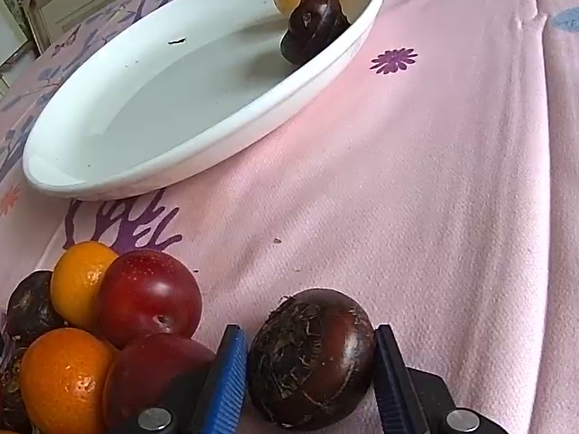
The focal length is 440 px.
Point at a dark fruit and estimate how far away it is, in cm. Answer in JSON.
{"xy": [313, 351], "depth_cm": 10.5}
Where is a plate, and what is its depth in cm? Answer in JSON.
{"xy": [192, 84], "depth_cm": 27.0}
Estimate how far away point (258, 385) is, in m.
0.109
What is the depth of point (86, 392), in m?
0.114
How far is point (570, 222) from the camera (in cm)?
12.6
